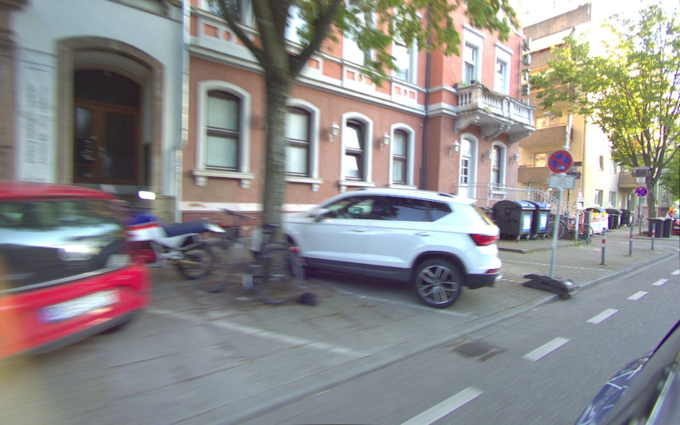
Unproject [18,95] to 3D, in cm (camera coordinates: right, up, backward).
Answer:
(-600, 206, -666)

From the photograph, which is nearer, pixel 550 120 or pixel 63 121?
pixel 63 121

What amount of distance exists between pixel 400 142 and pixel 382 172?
1716 millimetres

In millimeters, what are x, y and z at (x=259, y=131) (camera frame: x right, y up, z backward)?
(-2111, 2038, -9710)

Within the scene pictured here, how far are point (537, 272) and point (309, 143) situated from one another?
22.8ft

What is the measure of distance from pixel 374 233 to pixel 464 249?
51.4 inches

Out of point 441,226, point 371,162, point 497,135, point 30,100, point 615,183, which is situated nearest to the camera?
point 441,226

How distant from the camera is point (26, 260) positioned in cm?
254

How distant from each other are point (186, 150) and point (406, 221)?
5980 millimetres

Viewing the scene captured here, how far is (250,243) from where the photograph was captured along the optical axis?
15.9 ft

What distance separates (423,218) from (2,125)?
769cm

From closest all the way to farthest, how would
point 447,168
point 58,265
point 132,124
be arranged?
1. point 58,265
2. point 132,124
3. point 447,168

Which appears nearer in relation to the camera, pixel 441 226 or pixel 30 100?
pixel 441 226

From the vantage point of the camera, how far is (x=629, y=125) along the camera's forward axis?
21.9 meters

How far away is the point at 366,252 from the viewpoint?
5.38 m

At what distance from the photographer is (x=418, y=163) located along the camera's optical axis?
13905mm

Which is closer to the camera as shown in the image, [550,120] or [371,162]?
[371,162]

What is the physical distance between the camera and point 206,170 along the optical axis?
876cm

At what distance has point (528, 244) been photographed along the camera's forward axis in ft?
37.6

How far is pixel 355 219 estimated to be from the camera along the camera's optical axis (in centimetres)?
553

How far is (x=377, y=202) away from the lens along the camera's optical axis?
5467mm

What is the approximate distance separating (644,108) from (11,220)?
2570 centimetres

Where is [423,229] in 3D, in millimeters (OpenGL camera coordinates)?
(1275, -294, -5113)
